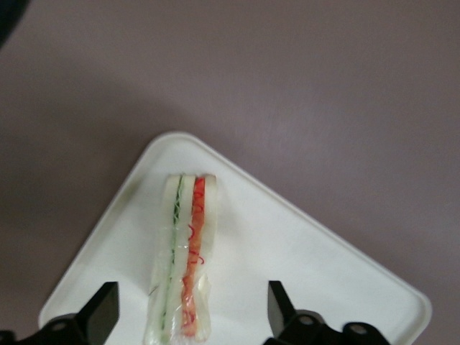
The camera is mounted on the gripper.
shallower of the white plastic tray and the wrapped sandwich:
The wrapped sandwich
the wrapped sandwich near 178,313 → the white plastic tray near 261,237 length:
116mm
